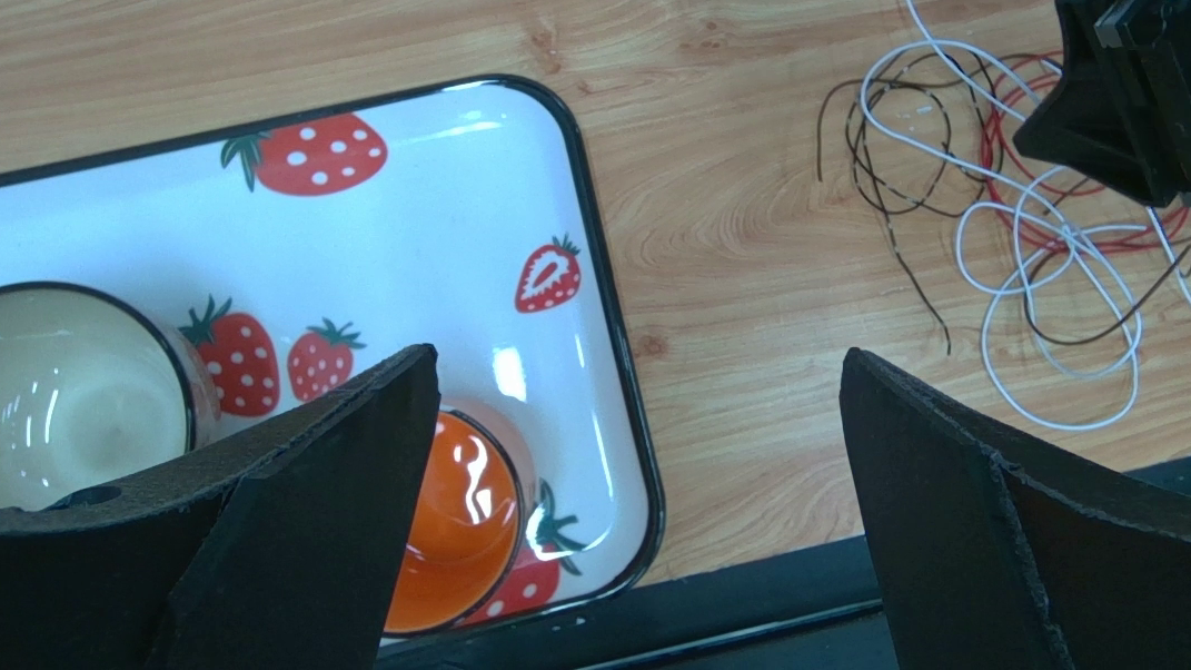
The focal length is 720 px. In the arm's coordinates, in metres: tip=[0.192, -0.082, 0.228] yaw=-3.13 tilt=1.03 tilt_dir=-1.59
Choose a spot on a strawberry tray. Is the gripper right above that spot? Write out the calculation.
Strawberry tray: at (358, 228)
Going straight down, the gripper lands at: (624, 379)
Gap right in the image ≈ -0.137 m
Gap up in the image ≈ 0.076 m
Image right, in the arm's axes = (cos(yaw), sin(yaw)) = (cos(-3.13), sin(-3.13)) = (-1.000, -0.012)
Image up, in the arm's axes = (-sin(yaw), cos(yaw)) = (0.012, -1.000)
Move = gap right · image right + gap up · image up = -0.137 · (-1.000, -0.012) + 0.076 · (0.012, -1.000) = (0.138, -0.074) m
Goal = tip + move = (0.192, -0.082) + (0.138, -0.074) = (0.330, -0.156) m
Distance to move = √(0.138² + (-0.074)²) = 0.157 m
Lined up (within 0.02 m)? 0.157 ≥ 0.02, so no
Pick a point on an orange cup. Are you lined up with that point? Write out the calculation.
Orange cup: at (467, 526)
Going straight down, the gripper lands at: (624, 379)
Gap right in the image ≈ -0.067 m
Gap up in the image ≈ -0.063 m
Image right, in the arm's axes = (cos(yaw), sin(yaw)) = (cos(-3.13), sin(-3.13)) = (-1.000, -0.012)
Image up, in the arm's axes = (-sin(yaw), cos(yaw)) = (0.012, -1.000)
Move = gap right · image right + gap up · image up = -0.067 · (-1.000, -0.012) + (-0.063) · (0.012, -1.000) = (0.066, 0.064) m
Goal = tip + move = (0.192, -0.082) + (0.066, 0.064) = (0.258, -0.018) m
Distance to move = √(0.066² + 0.064²) = 0.092 m
Lined up (within 0.02 m)? 0.092 ≥ 0.02, so no
